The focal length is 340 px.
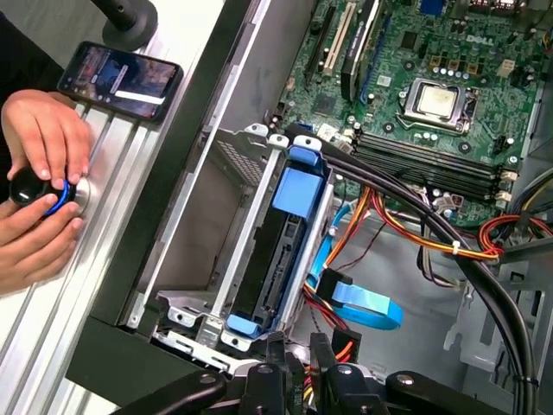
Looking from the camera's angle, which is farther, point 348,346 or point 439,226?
point 439,226

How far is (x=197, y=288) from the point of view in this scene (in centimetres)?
31.4

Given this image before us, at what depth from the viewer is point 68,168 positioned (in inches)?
15.48

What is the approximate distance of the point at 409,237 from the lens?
251 mm

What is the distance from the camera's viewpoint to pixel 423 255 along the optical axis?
0.893 ft

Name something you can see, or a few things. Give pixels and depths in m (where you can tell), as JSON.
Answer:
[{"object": "disk", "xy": [275, 260], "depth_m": 0.201}, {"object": "flat blue cable", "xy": [367, 306]}, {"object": "phone", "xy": [122, 79], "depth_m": 0.427}, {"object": "metal cage", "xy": [226, 226], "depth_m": 0.356}]

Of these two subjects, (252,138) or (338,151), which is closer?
(252,138)

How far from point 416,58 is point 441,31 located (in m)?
0.04

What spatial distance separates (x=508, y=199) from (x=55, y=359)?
482mm

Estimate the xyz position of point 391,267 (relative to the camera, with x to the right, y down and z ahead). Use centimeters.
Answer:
(11.3, 5.5, 33.5)

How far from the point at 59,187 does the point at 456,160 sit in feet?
1.38

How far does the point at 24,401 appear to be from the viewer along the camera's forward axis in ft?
1.20

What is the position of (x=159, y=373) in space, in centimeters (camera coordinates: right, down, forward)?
(-6.2, 8.5, 17.9)

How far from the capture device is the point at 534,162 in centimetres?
32.7

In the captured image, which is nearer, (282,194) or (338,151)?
(282,194)

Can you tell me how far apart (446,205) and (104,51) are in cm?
45.2

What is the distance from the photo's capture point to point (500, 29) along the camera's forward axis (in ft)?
1.16

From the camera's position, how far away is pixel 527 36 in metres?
0.34
